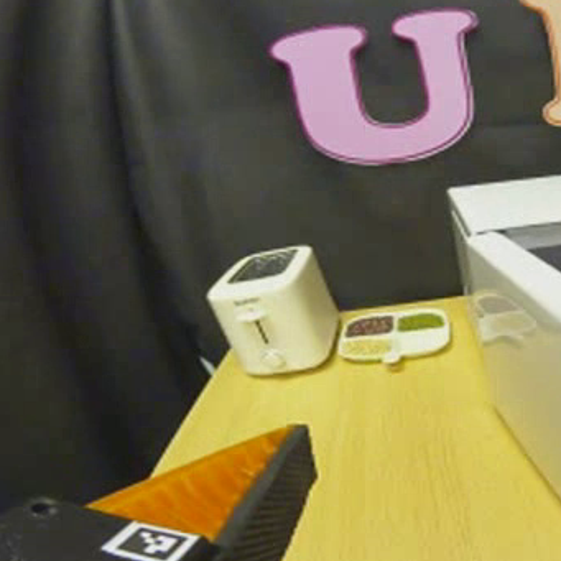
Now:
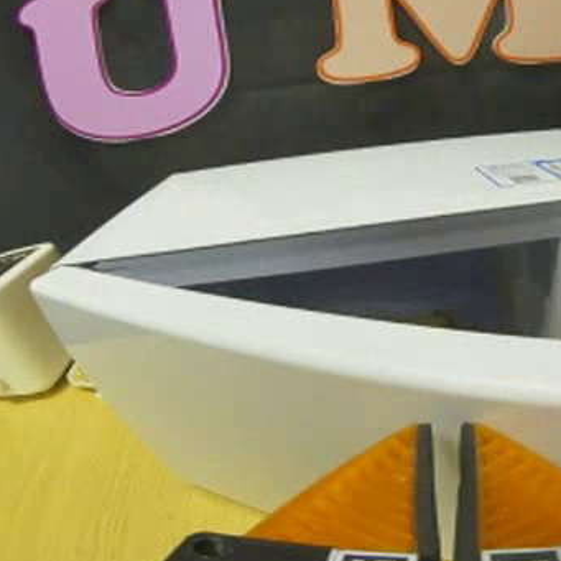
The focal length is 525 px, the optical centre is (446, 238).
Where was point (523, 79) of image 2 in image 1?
out of view
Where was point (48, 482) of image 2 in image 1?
[356, 424]
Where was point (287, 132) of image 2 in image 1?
[510, 160]
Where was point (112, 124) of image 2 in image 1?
[369, 149]
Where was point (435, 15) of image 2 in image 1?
out of view
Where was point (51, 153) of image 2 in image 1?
[299, 171]
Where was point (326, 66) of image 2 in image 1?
[550, 112]
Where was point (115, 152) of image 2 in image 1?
[366, 172]
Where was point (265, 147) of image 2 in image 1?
[495, 171]
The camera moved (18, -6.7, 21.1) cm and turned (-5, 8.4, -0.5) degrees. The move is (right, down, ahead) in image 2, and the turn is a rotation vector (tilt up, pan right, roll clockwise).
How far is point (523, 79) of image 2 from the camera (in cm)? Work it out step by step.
Same point in image 1: out of view, so can't triangulate
Estimated depth ≈ 63.8 cm
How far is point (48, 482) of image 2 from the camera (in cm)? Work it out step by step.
Same point in image 1: (356, 424)
Lens distortion: too large to triangulate
Estimated depth ≈ 32.2 cm
